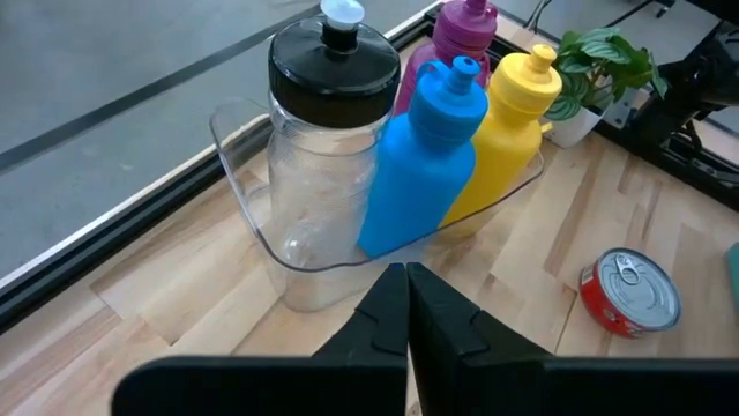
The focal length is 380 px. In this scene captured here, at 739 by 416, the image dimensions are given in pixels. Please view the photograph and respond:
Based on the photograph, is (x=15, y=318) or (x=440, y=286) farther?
(x=15, y=318)

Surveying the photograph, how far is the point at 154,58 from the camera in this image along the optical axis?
163.9cm

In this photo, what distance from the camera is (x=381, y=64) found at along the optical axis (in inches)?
7.17

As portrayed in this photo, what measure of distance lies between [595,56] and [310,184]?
1.232ft

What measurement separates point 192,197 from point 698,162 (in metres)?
0.651

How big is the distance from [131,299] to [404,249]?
0.223 m

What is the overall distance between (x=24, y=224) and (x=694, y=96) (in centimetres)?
162.2

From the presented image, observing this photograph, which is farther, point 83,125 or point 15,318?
point 83,125

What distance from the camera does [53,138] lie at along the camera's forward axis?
1.317 meters

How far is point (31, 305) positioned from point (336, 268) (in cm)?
23.9

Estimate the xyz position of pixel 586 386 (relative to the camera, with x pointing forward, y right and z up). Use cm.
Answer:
(3.6, 2.1, -1.7)

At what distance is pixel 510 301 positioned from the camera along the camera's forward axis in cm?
36.3

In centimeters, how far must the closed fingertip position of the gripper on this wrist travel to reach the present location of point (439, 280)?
1.7

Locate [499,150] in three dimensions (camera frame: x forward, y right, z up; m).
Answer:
(0.285, 0.097, 0.047)

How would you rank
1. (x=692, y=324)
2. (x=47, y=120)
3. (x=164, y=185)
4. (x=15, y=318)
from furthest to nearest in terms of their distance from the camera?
(x=47, y=120), (x=692, y=324), (x=164, y=185), (x=15, y=318)

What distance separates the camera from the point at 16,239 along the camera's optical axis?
3.627 ft

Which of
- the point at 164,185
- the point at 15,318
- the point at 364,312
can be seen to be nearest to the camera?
the point at 364,312

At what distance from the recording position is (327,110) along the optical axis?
17.5cm

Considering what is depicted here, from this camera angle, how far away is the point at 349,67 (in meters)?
0.176

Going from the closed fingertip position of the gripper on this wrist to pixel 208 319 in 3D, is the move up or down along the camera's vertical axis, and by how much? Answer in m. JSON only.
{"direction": "down", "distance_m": 0.068}

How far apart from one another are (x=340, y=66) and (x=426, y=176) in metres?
0.104

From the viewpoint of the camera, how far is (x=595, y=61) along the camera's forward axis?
416mm

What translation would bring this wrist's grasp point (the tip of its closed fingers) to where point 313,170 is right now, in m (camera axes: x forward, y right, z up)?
(0.100, -0.043, 0.042)

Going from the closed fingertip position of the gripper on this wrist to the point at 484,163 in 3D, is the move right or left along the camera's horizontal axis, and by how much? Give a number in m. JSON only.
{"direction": "right", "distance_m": 0.077}

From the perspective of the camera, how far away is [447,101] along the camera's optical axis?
22.1 cm

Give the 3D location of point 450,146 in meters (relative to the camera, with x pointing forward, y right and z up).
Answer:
(0.243, 0.051, 0.043)
